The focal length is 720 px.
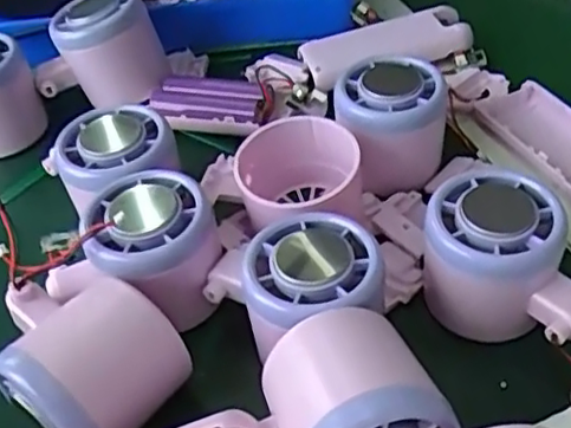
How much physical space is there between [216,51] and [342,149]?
152 mm

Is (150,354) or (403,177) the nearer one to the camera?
(150,354)

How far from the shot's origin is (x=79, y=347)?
0.870 ft

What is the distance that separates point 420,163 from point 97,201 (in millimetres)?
159

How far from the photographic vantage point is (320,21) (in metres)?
0.47

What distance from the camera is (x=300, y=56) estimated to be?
44.9cm

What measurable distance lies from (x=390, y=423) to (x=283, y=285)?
71 millimetres

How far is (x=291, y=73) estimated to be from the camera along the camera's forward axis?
43.7 centimetres

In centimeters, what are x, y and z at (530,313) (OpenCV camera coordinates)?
(9.9, 4.1, 28.8)

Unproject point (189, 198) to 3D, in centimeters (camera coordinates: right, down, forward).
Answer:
(-4.2, -0.7, 31.5)

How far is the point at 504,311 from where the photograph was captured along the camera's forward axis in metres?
0.29

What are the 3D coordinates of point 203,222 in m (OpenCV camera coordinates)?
(-0.034, 0.004, 0.304)

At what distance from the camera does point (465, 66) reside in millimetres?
432

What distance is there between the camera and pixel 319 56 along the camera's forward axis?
0.45m

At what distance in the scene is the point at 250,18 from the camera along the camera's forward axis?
1.506 feet

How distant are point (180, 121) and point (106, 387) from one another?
0.19 m

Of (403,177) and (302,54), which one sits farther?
(302,54)

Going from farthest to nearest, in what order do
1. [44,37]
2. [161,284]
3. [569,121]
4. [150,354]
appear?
[44,37] > [569,121] > [161,284] > [150,354]

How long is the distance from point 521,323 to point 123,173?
0.605 feet

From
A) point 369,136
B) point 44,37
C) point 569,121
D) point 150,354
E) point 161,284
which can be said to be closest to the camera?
point 150,354

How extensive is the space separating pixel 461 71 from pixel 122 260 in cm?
24.3

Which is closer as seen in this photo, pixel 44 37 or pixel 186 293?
pixel 186 293

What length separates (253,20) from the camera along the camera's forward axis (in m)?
0.46
